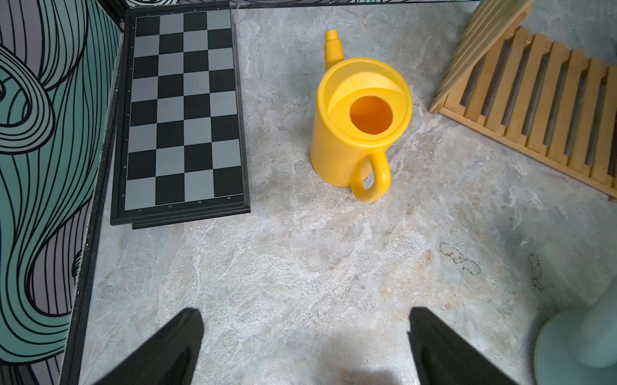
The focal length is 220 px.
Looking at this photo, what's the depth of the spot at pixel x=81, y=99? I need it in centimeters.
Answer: Approx. 33.7 cm.
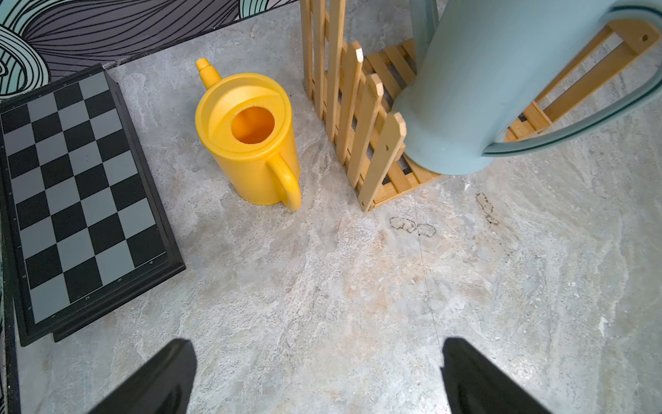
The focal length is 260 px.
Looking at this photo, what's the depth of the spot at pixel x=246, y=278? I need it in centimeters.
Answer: Approx. 31.4 cm.
